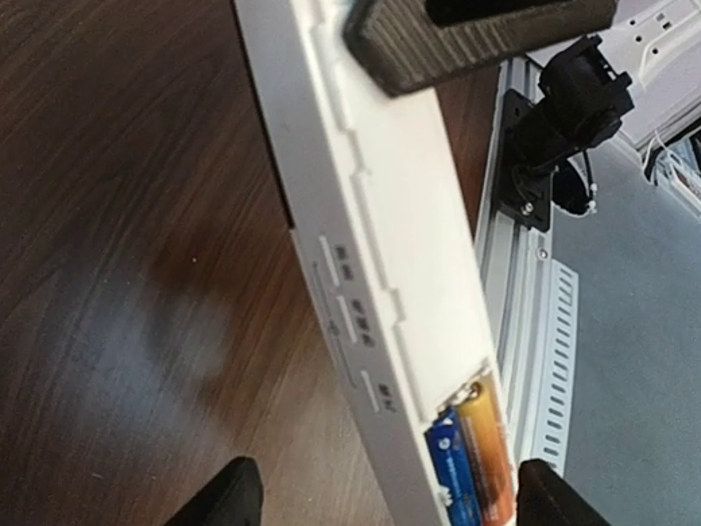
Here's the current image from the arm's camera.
The distance from the fingertips to the orange battery is 2.5 centimetres.
